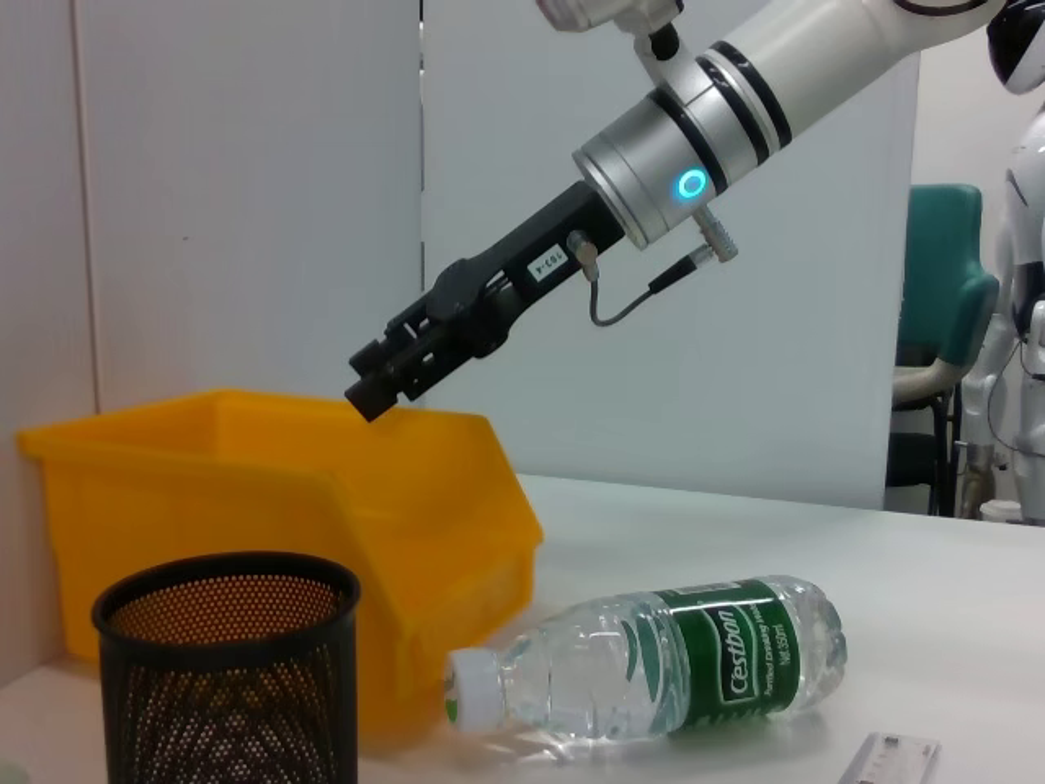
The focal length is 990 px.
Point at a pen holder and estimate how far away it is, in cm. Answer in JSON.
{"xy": [231, 685], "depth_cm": 28.6}
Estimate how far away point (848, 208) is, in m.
0.747
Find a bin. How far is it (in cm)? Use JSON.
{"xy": [327, 505], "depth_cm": 39.9}
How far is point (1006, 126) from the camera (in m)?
2.232
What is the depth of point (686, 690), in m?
0.401
